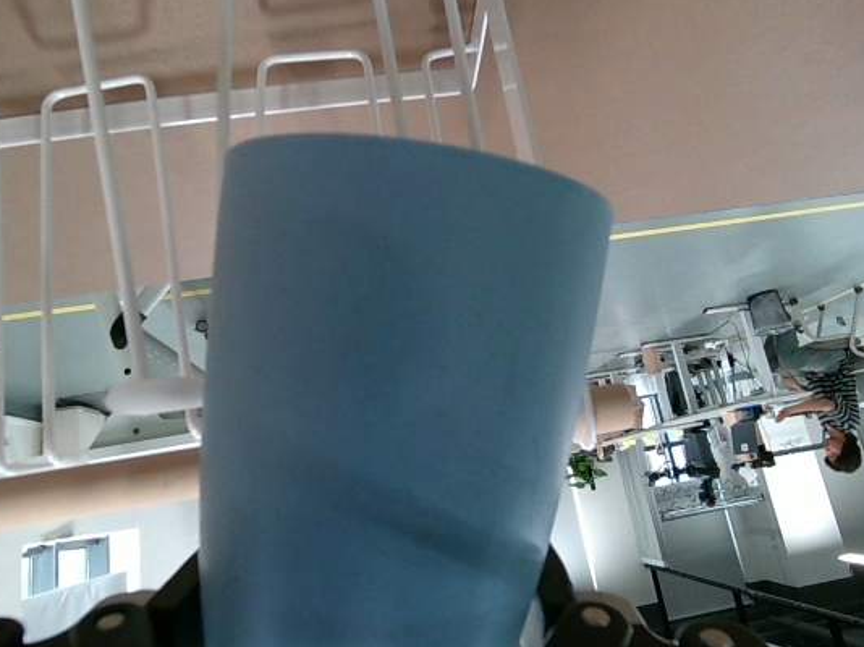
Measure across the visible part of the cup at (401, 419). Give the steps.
True span ≈ 6.1 cm
Endpoints: (204, 406), (570, 431)
Apparent span = sqrt((570 - 204)^2 + (431 - 406)^2) = 367 px
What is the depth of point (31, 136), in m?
0.274
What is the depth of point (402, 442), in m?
0.090
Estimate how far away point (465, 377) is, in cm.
9.0
